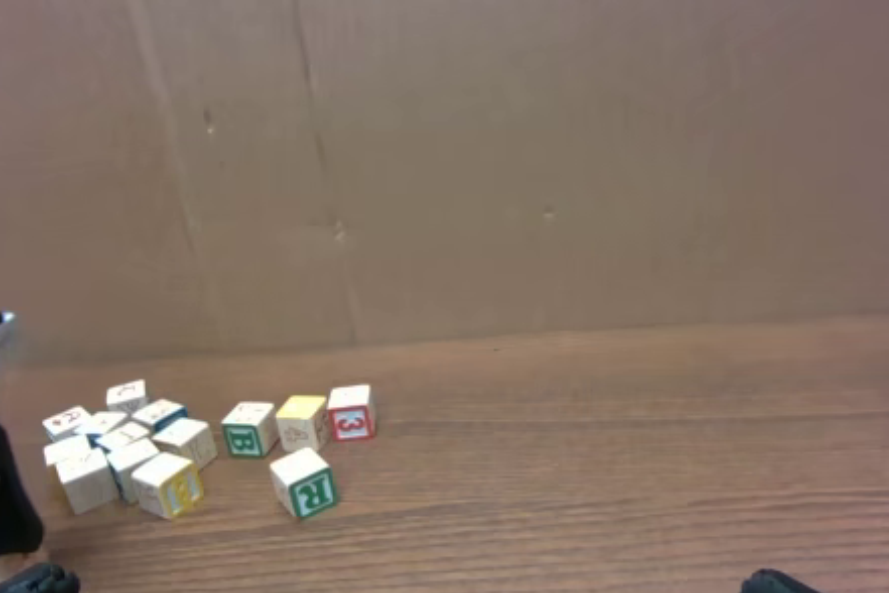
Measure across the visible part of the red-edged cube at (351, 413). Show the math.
True size ≈ 3.9 cm
Edge pixels: (349, 386), (354, 438)
Apparent size = √((354 − 349)² + (438 − 386)²) = 52 px
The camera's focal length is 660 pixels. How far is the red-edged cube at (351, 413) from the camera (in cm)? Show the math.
Distance = focal length × true size / apparent size = 660 × 3.9 / 52 = 49.5 cm
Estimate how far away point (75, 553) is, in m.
0.41
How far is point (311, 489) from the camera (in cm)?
41.1
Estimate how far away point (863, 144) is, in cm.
52.0
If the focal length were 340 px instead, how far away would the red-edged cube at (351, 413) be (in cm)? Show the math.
Distance = focal length × true size / apparent size = 340 × 3.9 / 52 = 25.5 cm
